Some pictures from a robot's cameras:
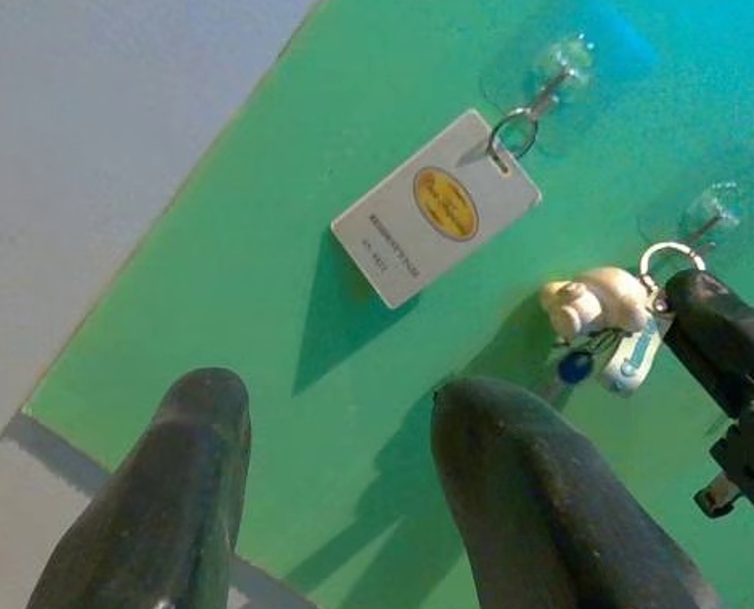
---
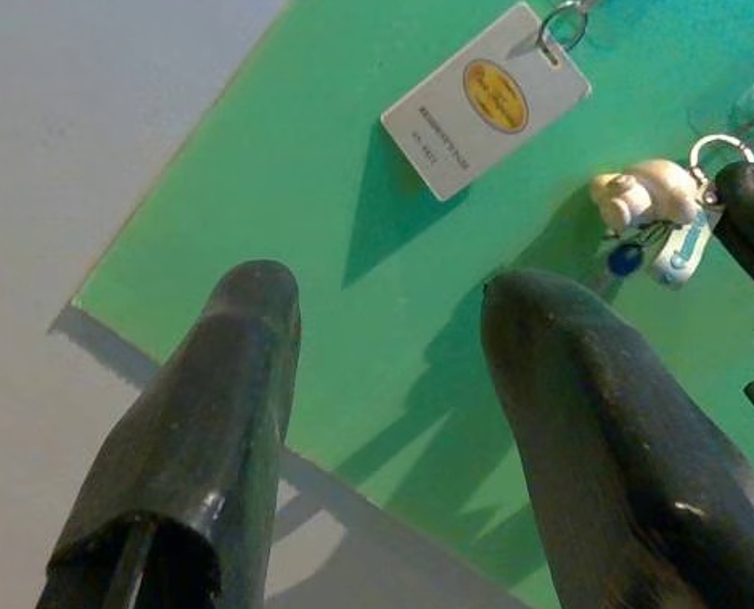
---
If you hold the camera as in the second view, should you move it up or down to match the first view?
up
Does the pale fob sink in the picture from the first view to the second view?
no
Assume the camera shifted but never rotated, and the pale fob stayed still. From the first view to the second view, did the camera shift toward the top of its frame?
no
